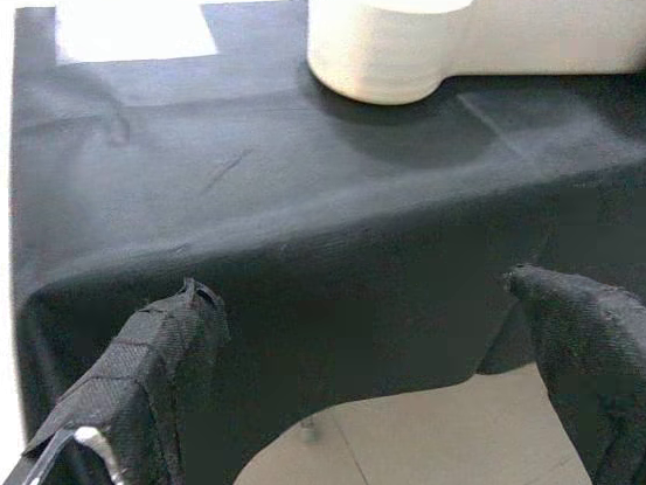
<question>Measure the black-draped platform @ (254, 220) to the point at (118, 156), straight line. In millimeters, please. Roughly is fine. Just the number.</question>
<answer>79</answer>
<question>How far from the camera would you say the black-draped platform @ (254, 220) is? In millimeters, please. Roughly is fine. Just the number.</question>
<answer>223</answer>
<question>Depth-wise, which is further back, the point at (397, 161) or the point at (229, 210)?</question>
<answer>point at (397, 161)</answer>
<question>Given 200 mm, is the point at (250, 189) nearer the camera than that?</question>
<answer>no</answer>
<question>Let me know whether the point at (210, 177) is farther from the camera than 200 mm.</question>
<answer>yes</answer>
